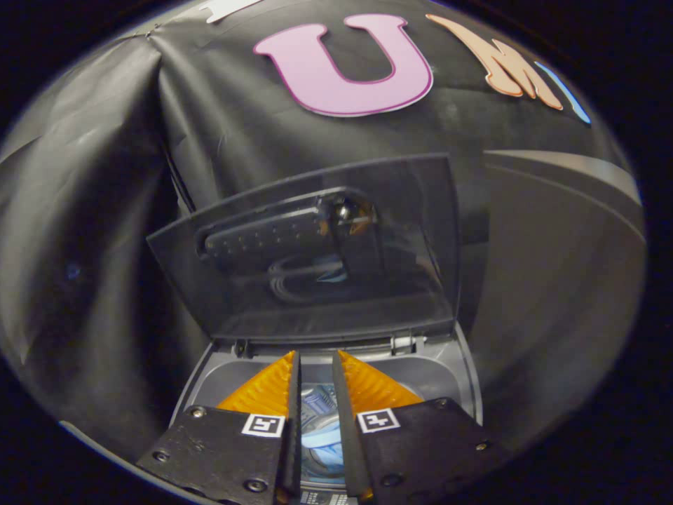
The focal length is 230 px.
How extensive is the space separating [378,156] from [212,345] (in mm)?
447

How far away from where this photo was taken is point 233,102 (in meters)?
0.31

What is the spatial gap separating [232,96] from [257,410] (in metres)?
0.51

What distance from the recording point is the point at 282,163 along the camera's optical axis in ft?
1.25

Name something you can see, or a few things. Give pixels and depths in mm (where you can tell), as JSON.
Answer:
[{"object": "washer", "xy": [466, 379], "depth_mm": 169}, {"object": "lid", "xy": [311, 280], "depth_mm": 229}, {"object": "clothes", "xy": [318, 421]}]

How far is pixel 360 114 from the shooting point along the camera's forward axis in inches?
12.65

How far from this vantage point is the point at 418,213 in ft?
0.61

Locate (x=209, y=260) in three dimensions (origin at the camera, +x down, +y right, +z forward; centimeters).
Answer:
(0.9, -14.0, 22.7)

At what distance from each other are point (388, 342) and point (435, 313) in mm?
66

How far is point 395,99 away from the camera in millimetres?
293

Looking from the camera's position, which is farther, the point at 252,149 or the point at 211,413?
the point at 252,149

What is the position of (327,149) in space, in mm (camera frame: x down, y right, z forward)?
(-207, -13, 364)

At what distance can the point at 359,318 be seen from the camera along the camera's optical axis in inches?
9.72

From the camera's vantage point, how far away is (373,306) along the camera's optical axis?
0.24 meters

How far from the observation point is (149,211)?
0.30 meters

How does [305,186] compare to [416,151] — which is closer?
[305,186]

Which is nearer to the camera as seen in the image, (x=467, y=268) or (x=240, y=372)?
(x=240, y=372)

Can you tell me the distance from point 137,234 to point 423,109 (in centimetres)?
53.2
